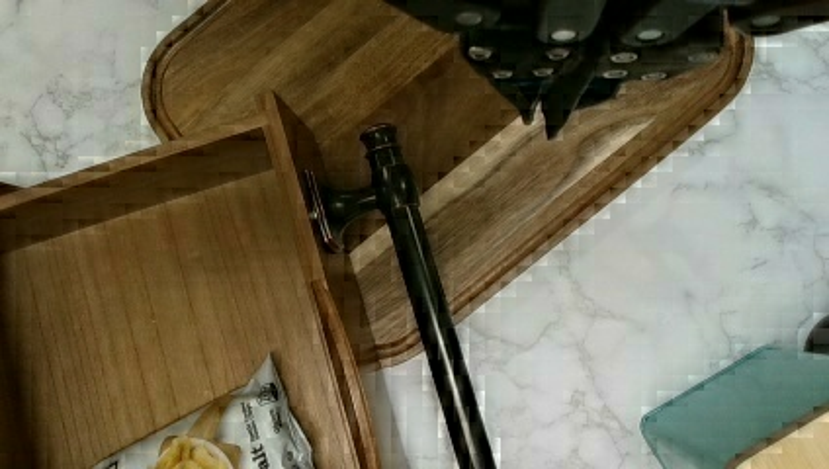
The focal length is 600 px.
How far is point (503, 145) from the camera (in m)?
0.44
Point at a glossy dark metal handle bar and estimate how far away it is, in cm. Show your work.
Location: (392, 180)
Edge pixels: (413, 303), (445, 294)
Size in pixels = √((445 - 413)² + (303 - 294)²) = 33 px
Physical size ≈ 2.0 cm
Distance = focal length × physical size / size in pixels = 600 × 2.0 / 33 = 36.4 cm
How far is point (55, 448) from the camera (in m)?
0.42
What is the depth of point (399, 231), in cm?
37.0
